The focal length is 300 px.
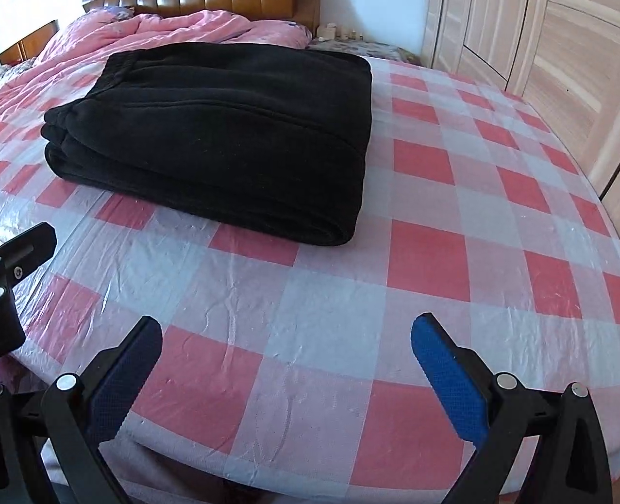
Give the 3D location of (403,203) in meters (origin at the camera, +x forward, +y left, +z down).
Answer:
(0.217, -0.071, -0.036)

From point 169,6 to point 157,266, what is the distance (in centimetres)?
192.9

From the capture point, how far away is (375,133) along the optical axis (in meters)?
0.28

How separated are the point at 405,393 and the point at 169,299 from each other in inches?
5.60

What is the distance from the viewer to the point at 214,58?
263 mm

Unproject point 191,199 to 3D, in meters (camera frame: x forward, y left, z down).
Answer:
(0.182, 0.077, -0.034)

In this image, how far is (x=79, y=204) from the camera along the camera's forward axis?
0.688 feet

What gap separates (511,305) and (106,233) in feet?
0.97

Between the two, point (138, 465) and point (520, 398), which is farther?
point (138, 465)

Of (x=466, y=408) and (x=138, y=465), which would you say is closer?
(x=466, y=408)

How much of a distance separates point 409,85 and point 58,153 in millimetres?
450

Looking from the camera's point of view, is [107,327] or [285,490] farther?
[107,327]

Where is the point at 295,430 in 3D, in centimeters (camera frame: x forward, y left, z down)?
(12.5, 0.6, 8.5)

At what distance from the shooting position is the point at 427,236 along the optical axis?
198mm

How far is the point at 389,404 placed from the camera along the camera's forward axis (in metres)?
0.13

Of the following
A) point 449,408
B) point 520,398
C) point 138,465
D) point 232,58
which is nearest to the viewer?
point 520,398

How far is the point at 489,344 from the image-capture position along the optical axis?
0.15m

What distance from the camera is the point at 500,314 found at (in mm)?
162

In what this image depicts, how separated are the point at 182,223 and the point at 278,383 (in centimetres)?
13.0

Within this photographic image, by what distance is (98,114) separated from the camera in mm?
169

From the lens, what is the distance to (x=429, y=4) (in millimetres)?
1068

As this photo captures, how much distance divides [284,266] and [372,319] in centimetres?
6.1

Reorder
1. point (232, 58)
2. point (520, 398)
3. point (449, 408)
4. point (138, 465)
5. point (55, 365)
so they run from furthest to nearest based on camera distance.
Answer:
point (232, 58) > point (55, 365) > point (138, 465) > point (449, 408) > point (520, 398)
